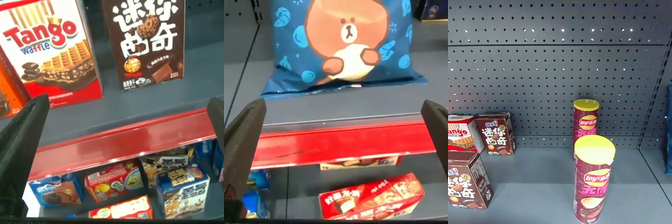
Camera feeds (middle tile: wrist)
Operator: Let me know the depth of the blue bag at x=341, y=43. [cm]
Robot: Roughly 21 centimeters.
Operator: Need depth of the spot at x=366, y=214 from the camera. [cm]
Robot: That's 47 centimeters.
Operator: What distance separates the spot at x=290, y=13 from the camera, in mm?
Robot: Estimated at 199 millimeters.
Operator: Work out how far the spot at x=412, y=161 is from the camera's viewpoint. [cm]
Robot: Close to 66 centimeters.
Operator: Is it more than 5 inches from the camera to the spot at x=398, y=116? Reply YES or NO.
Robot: YES
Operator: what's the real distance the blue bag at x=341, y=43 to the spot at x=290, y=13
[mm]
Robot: About 57 millimeters apart.
